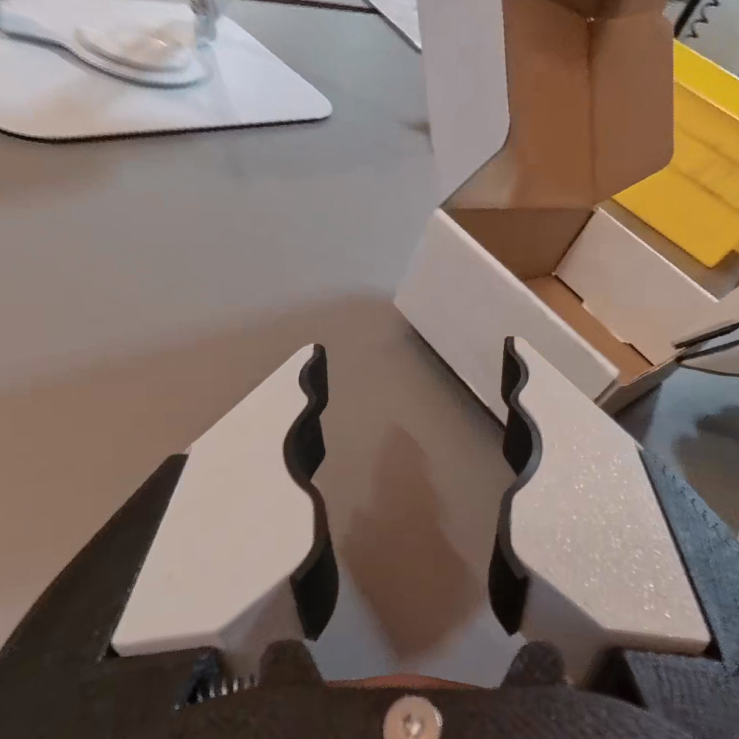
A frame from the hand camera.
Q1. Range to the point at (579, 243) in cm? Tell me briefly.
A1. Looks like 30.6 cm.

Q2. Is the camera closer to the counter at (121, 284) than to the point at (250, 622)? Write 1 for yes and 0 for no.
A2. 0

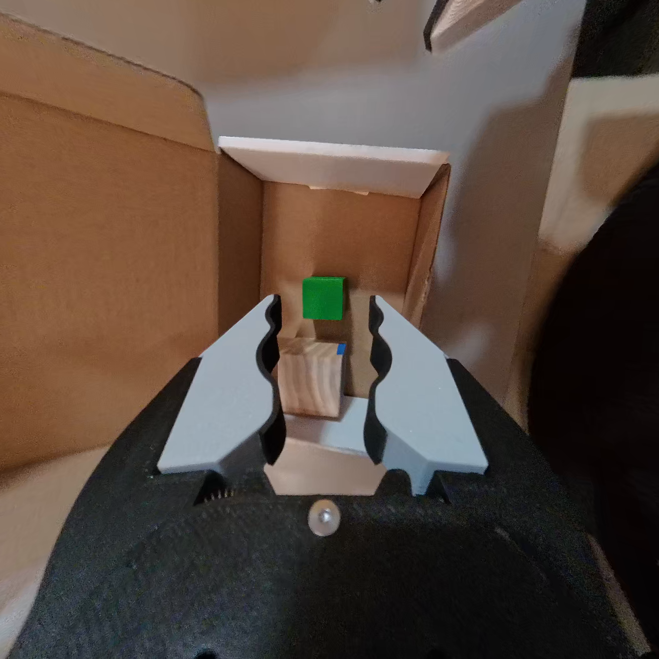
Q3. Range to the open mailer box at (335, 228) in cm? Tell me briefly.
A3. Looks like 18.0 cm.

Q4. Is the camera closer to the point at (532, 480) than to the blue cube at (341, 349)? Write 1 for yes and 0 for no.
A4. 1

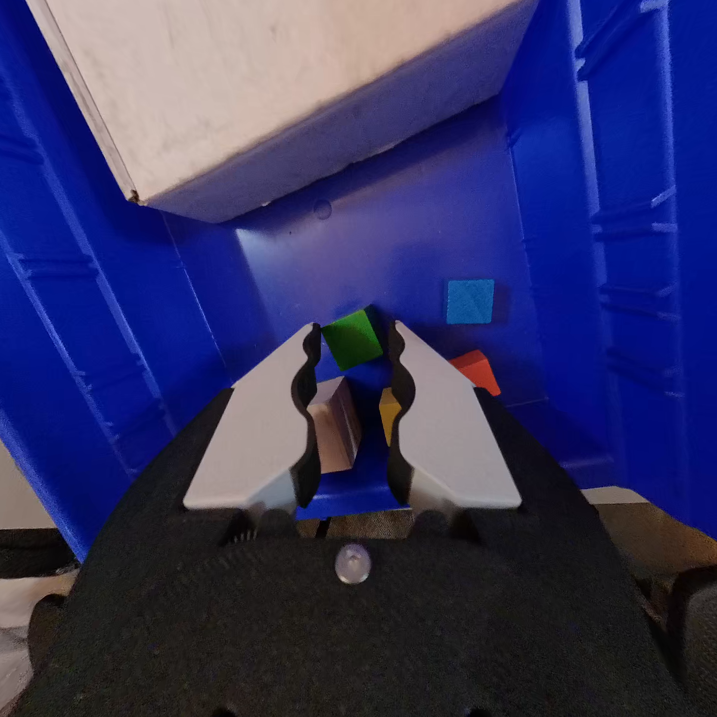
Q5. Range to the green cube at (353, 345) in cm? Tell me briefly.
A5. Looks like 14.4 cm.

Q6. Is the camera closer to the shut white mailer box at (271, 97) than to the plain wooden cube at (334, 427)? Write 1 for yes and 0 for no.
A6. 1

